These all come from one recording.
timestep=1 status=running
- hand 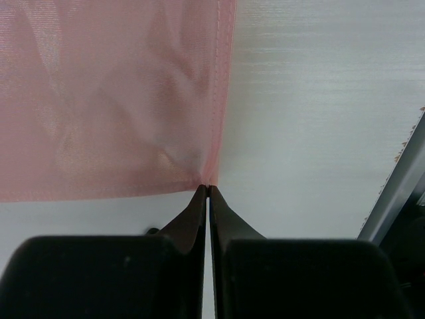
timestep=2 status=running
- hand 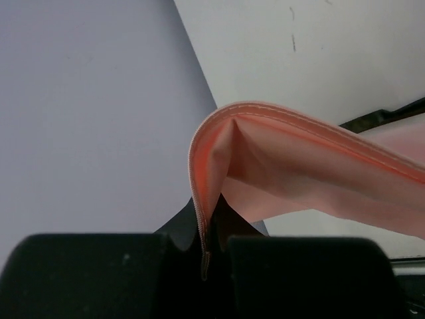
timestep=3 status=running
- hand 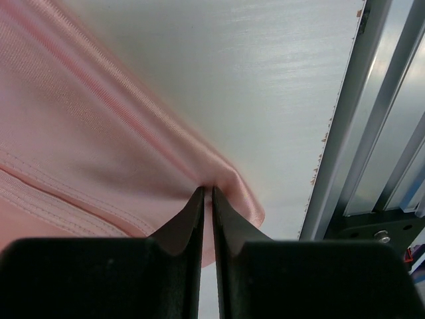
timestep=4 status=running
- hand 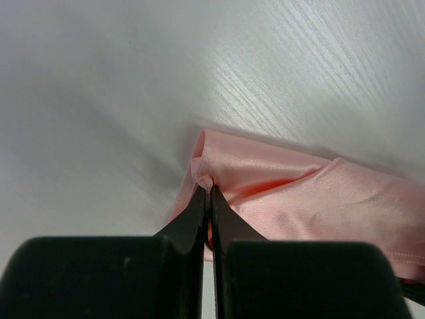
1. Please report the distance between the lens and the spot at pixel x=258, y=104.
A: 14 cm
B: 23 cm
A
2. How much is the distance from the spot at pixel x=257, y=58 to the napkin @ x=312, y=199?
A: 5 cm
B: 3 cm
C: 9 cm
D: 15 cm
C
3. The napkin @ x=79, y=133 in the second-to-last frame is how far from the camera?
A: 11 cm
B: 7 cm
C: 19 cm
A
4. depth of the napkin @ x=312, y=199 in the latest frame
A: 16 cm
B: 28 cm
A
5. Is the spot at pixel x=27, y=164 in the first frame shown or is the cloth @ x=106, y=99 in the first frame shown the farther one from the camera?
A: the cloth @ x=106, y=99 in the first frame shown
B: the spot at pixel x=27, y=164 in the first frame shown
B
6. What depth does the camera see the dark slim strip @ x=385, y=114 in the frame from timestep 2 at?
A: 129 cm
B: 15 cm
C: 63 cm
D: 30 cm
D
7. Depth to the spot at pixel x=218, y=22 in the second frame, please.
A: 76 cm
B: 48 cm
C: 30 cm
B
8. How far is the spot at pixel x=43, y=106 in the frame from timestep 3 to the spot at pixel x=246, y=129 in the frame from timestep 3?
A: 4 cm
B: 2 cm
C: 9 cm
C
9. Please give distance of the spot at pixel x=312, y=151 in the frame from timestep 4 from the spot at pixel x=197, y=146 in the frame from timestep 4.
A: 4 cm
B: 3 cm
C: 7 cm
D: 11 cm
C
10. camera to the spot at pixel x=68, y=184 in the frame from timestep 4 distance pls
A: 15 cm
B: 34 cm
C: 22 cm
A
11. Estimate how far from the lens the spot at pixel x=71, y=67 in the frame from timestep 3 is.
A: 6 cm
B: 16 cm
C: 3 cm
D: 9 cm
D
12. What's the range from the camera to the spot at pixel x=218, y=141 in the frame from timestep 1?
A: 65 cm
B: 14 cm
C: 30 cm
B
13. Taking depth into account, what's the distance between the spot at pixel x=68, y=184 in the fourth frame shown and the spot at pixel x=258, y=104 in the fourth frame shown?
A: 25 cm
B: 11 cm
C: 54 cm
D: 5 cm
B
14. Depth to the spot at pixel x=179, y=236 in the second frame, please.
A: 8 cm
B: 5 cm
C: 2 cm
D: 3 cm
A
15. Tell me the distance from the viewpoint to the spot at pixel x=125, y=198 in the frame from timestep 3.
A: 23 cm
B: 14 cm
B
